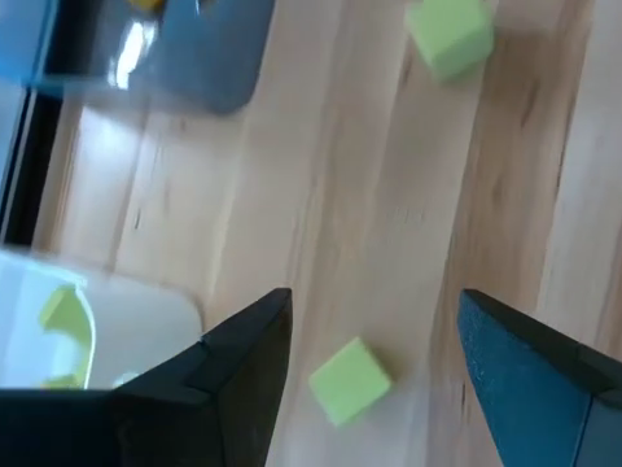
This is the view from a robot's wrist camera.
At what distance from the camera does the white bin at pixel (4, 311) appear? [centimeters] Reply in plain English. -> Maybe 34.0 centimeters.
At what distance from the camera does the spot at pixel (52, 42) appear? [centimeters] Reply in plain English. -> Maybe 33.5 centimeters.
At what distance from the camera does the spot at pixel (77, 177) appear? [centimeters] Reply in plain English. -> Maybe 33.6 centimeters.
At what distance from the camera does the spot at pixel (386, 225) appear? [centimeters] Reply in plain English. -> Maybe 22.2 centimeters.
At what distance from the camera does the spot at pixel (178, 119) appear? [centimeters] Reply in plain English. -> Maybe 29.6 centimeters.
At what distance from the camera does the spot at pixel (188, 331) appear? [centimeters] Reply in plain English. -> Maybe 25.6 centimeters.
